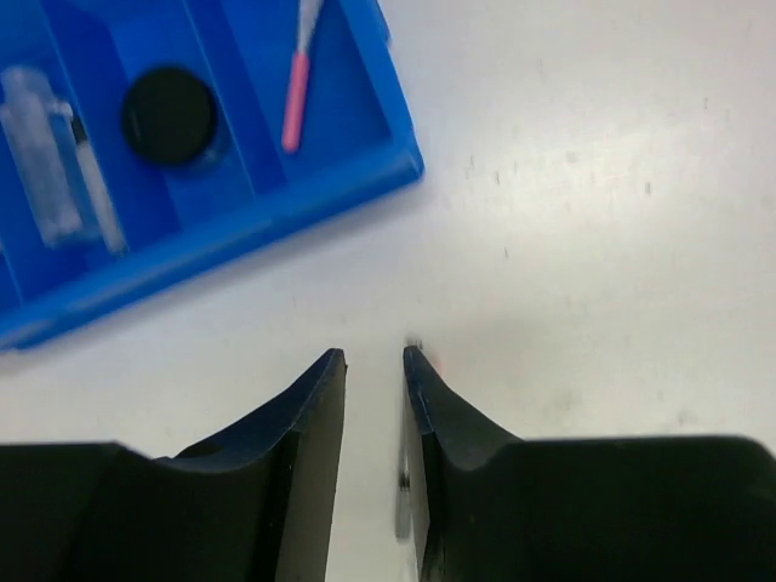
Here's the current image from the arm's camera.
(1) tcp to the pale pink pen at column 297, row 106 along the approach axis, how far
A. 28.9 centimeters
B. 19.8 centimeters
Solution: B
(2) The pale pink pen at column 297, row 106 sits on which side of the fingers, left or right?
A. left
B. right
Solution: A
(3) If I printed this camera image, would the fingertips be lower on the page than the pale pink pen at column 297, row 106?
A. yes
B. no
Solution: A
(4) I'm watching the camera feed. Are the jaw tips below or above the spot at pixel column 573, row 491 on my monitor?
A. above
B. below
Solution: A
